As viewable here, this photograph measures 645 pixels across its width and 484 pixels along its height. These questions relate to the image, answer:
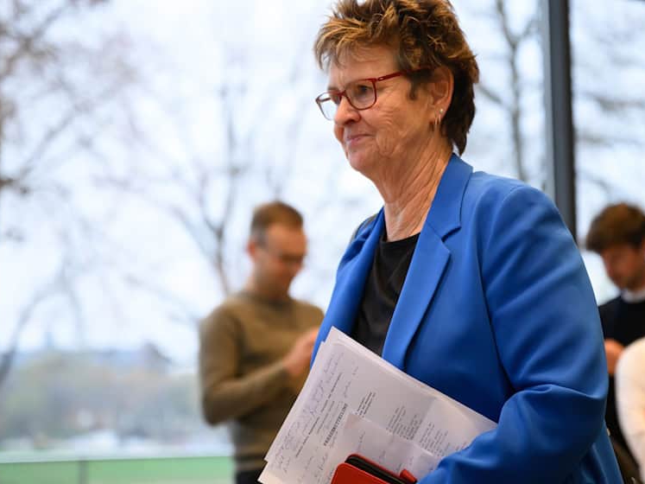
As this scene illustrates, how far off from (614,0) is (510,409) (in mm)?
7747

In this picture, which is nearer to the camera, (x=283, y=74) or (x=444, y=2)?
(x=444, y=2)

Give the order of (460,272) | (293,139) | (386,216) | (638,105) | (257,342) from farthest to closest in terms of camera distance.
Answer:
(638,105) → (293,139) → (257,342) → (386,216) → (460,272)

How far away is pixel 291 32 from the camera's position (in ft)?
27.7

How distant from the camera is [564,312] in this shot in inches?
107

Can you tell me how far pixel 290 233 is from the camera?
731 centimetres

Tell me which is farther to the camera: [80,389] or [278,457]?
[80,389]

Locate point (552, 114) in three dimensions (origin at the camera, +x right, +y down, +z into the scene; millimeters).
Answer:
(1122, -622, 9686)

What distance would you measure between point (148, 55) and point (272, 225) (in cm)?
105

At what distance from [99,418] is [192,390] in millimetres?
492

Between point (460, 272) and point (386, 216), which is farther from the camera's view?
point (386, 216)

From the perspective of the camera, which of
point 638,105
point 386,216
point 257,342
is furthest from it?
point 638,105

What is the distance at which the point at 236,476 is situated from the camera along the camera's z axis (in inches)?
270

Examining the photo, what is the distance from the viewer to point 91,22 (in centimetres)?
762

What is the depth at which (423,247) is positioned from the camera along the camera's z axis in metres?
3.04

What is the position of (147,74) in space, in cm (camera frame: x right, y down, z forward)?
(-70, -66, 790)

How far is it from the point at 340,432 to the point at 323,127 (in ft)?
18.1

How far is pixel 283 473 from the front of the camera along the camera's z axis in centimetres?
302

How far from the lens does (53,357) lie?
7396 millimetres

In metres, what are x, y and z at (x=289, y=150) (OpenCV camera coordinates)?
(-0.14, -0.38, 8.33)

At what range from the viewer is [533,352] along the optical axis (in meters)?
2.73

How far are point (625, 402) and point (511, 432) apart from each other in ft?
13.9

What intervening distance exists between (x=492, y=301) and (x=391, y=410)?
0.23 metres
